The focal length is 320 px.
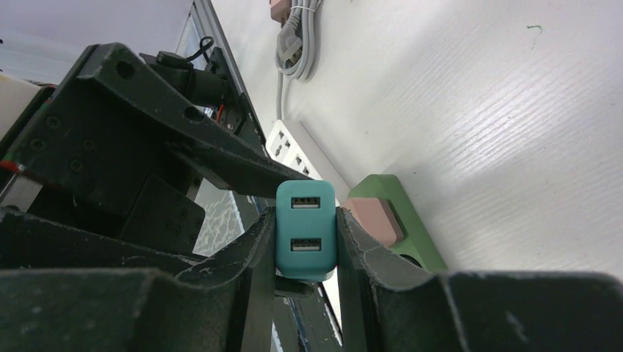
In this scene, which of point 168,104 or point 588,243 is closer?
point 168,104

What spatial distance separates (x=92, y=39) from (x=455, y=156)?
0.816 metres

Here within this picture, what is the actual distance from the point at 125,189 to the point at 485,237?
0.243m

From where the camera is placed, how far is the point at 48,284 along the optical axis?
0.110 ft

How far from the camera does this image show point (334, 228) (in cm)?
12.3

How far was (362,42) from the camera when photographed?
34.0 cm

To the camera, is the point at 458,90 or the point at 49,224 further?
the point at 458,90

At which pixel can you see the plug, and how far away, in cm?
(305, 227), 13.2 cm

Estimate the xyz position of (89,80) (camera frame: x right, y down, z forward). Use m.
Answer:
(-0.086, -0.038, 0.123)

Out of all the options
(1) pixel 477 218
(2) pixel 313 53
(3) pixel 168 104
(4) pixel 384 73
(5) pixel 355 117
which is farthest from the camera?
(2) pixel 313 53

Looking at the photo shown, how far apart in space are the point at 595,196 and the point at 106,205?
0.270 metres

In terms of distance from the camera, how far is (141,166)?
5.95 inches

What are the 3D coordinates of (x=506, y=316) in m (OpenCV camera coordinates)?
(0.019, 0.014, 0.031)

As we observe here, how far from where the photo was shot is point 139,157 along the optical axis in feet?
0.492

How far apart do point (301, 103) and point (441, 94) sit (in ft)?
0.630

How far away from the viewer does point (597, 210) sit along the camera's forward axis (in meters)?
0.193

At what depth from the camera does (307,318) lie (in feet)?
1.288

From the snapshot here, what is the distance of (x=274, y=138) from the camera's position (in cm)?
40.8
